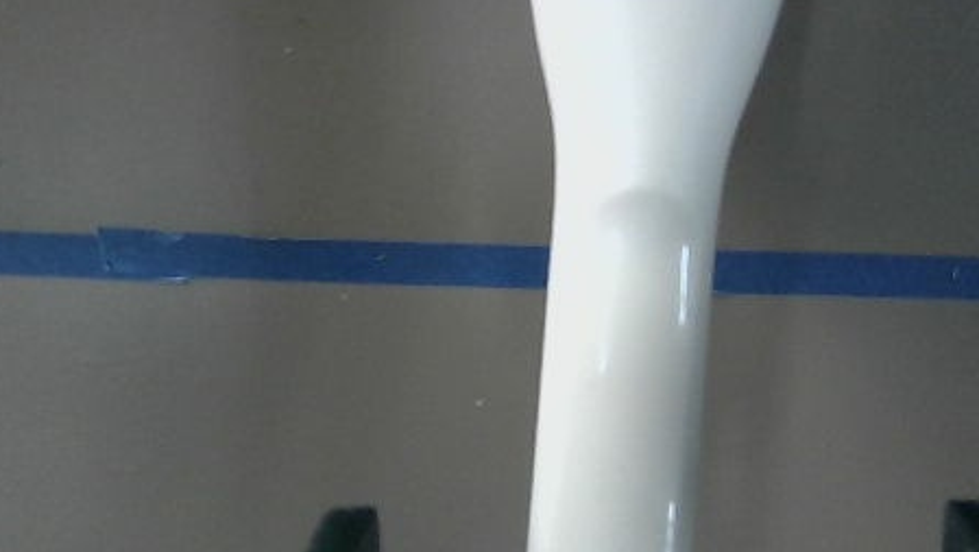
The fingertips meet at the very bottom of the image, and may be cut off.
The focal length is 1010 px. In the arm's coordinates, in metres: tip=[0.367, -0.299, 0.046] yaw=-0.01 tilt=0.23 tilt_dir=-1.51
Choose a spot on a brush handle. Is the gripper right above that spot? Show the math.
Brush handle: at (646, 300)
Spot straight below the gripper: (659, 540)
Offset right in the picture ≈ -0.003 m
Offset up in the picture ≈ 0.046 m
Picture right, in the arm's axes = (cos(yaw), sin(yaw)) = (cos(-0.01), sin(-0.01)) = (1.000, -0.010)
Picture up, in the arm's axes = (-sin(yaw), cos(yaw)) = (0.010, 1.000)
Move = offset right * picture right + offset up * picture up = -0.003 * (1.000, -0.010) + 0.046 * (0.010, 1.000) = (-0.003, 0.046) m
Goal = tip + move = (0.367, -0.299) + (-0.003, 0.046) = (0.364, -0.253) m
Length of the move = sqrt((-0.003)^2 + 0.046^2) = 0.046 m
Lined up (within 0.02 m)? 0.046 >= 0.02, so no
